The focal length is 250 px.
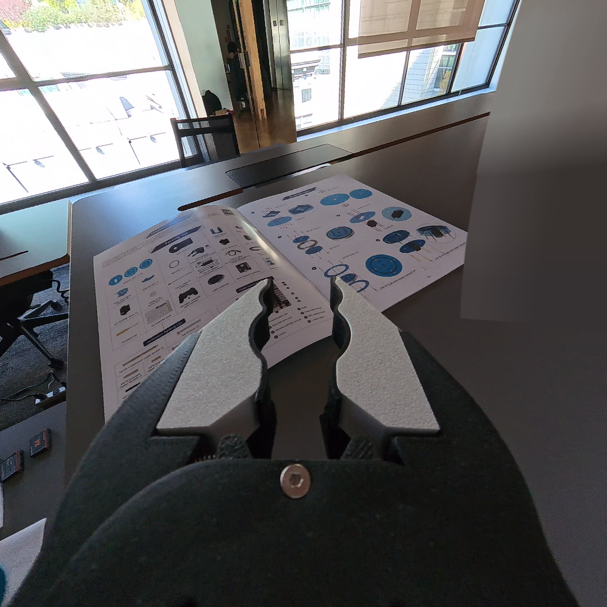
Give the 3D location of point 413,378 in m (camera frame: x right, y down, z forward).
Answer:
(0.033, 0.022, 0.076)

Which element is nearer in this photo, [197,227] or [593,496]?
[593,496]

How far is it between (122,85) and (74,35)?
1.286 ft

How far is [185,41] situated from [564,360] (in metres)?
3.024

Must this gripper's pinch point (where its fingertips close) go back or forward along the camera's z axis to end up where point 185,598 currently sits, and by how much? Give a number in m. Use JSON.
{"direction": "back", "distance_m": 0.115}

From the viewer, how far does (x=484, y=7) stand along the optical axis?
3.943 m

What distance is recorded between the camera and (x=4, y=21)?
1.919 m

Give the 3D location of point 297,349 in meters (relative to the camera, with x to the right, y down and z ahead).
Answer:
(-0.004, 0.036, 0.200)

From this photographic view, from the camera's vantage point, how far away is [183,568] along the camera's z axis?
0.132ft

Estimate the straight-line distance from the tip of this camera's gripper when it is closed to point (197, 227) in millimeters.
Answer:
238

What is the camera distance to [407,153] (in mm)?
515

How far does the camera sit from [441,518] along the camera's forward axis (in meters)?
0.045

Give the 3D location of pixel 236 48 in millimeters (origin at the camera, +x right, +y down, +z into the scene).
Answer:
(-589, -2234, 2234)

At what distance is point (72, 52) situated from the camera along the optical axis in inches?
85.77

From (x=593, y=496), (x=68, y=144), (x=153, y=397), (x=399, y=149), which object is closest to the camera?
(x=153, y=397)

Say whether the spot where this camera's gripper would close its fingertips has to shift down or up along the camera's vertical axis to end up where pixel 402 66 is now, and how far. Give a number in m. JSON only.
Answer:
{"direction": "up", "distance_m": 3.530}

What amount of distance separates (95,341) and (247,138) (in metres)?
3.038

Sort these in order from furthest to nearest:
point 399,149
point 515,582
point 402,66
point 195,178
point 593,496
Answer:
point 402,66, point 399,149, point 195,178, point 593,496, point 515,582

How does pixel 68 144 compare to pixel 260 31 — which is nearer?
pixel 260 31

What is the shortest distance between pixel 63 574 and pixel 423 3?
5.410 meters

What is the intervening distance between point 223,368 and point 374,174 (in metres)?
0.479

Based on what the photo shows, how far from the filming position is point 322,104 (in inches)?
140.41

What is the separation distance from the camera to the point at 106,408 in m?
0.192

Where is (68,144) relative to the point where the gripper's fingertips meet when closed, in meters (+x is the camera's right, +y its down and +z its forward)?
(-2.267, -1.523, 2.307)

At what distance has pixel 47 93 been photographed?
2.228 m

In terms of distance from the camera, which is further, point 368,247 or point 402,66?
point 402,66

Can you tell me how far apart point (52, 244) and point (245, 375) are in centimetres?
158.6
